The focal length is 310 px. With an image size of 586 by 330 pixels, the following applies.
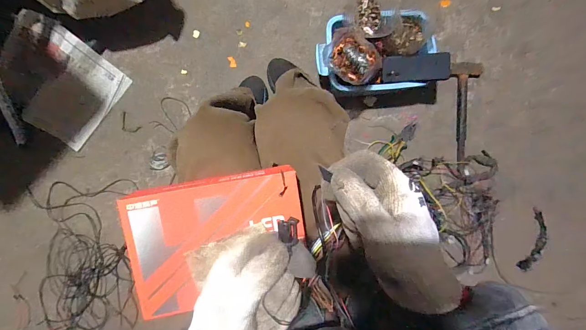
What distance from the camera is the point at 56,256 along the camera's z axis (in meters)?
0.878

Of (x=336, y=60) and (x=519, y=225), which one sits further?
(x=519, y=225)

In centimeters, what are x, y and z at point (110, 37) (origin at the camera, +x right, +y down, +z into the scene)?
(-53.2, -37.3, 89.7)

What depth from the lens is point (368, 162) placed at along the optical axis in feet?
0.827

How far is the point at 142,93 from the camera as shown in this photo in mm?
918

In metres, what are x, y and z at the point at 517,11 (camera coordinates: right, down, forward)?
(0.650, -0.446, 0.892)

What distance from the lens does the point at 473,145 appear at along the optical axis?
0.902 meters

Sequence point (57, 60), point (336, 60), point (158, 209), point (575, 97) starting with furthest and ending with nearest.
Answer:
1. point (575, 97)
2. point (57, 60)
3. point (336, 60)
4. point (158, 209)

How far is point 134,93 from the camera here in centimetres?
92.0

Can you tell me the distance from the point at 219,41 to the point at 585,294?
1.589m

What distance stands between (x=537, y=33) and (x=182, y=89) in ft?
3.432

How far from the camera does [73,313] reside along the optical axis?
0.881 m

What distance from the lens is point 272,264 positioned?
230 mm

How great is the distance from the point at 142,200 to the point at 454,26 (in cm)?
94.2

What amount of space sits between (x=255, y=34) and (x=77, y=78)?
20.72 inches

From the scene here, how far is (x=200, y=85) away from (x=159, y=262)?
66.4cm

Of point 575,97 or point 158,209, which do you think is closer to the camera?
point 158,209

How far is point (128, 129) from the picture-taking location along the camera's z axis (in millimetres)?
917

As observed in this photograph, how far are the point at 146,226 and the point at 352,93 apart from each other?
0.576m

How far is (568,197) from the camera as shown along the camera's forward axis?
112.6 cm

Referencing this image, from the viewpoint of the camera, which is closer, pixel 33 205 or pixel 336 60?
pixel 336 60

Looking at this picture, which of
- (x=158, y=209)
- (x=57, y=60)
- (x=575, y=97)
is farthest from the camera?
(x=575, y=97)

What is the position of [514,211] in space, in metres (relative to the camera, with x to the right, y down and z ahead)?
(0.746, 0.157, 1.037)
